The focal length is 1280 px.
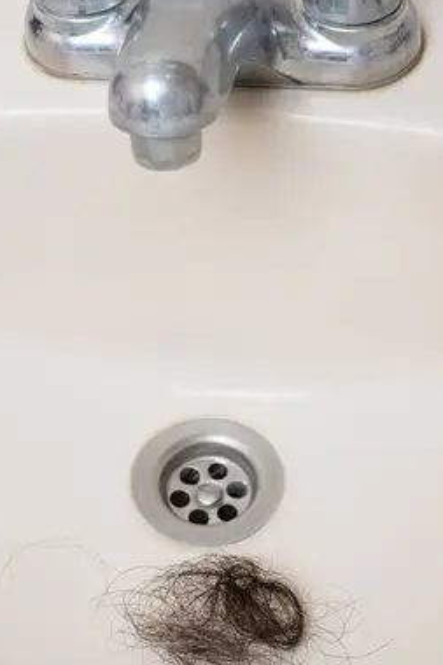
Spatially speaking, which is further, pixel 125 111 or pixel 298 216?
pixel 298 216

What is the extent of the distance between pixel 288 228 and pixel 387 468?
0.11m

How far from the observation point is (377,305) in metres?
0.52

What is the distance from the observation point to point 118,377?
0.55 meters

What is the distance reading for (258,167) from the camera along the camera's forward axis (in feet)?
1.59

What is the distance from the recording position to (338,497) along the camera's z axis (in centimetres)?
52

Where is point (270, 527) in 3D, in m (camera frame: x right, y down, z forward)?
(0.02, 0.08, 0.52)

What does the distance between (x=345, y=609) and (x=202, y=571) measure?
0.06 metres

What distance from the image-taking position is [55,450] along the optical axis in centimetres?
54

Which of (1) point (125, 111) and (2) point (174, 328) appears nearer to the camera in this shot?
(1) point (125, 111)

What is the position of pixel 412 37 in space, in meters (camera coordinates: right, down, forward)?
(0.07, -0.11, 0.47)

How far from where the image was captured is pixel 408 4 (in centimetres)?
47

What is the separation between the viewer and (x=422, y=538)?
50 centimetres

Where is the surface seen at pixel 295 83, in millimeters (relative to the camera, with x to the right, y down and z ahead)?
(27, -92, 468)

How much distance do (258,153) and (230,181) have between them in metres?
0.02

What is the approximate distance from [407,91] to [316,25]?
0.04m

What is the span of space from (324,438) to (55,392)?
0.12 meters

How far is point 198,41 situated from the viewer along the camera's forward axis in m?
0.41

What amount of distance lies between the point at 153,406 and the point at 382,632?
14 centimetres

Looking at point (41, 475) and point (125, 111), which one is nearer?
point (125, 111)

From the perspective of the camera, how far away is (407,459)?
20.6 inches
